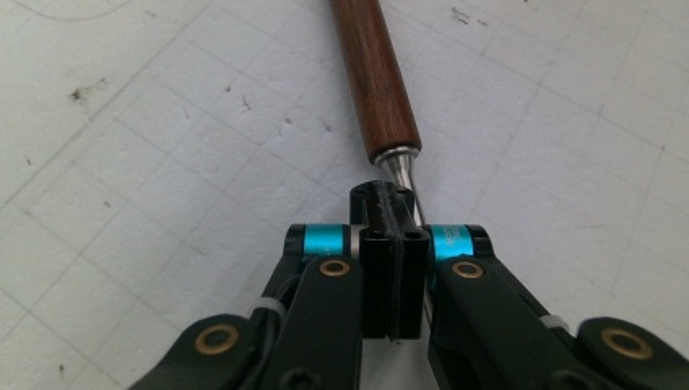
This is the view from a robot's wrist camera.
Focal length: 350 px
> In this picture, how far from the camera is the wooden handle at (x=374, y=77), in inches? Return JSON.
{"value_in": 4.4}
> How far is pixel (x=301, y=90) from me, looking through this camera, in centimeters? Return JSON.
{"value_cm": 12.7}
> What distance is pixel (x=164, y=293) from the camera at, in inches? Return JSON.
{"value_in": 4.1}
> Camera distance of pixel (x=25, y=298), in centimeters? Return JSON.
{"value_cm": 10.1}
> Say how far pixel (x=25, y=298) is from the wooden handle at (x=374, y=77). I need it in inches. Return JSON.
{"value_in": 4.8}
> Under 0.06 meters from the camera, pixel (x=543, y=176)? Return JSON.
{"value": false}
